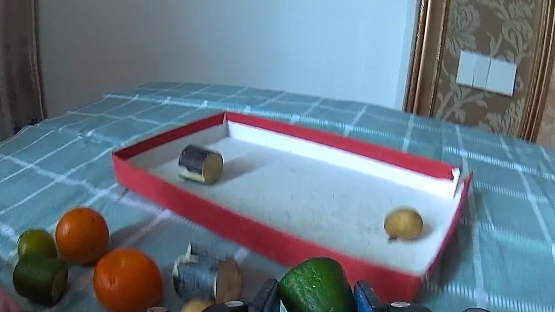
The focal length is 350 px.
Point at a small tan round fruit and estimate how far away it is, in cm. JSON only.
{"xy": [403, 224], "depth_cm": 26.3}
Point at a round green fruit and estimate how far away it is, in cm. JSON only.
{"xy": [36, 244], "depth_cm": 18.9}
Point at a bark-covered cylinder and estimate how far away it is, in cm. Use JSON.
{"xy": [207, 279], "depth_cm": 18.5}
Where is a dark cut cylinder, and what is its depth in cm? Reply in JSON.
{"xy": [200, 165], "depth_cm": 31.0}
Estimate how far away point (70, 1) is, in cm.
77.1
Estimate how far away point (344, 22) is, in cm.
82.5
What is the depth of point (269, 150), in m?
0.415
